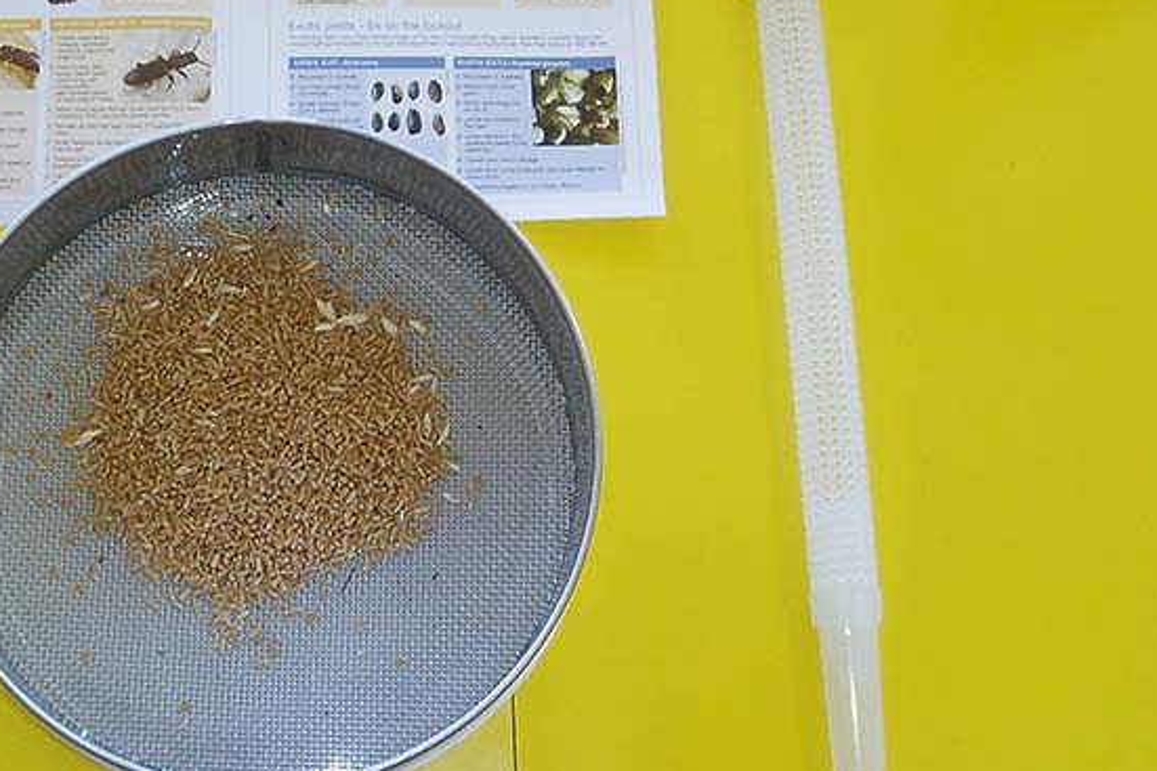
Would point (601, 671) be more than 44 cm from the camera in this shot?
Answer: Yes.
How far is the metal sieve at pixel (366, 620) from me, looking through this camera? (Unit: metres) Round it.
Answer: About 0.80 m.
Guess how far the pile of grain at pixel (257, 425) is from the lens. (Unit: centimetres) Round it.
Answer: About 82 cm.
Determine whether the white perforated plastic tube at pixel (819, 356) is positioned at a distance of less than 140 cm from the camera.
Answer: Yes.
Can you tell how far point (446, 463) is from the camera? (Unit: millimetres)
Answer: About 814 mm.
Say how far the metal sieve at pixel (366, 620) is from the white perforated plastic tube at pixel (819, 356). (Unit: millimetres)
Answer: About 257 mm.
